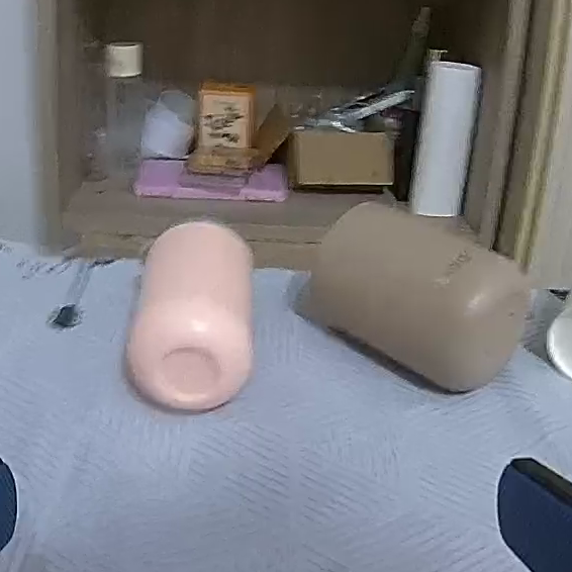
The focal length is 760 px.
Which direction of camera yaw, left or right, would bring the pink cup closer to the middle of the image?
left
Suppose the planner mirrors the frame horizontally. Which side, left or right, holds the pink cup?
right
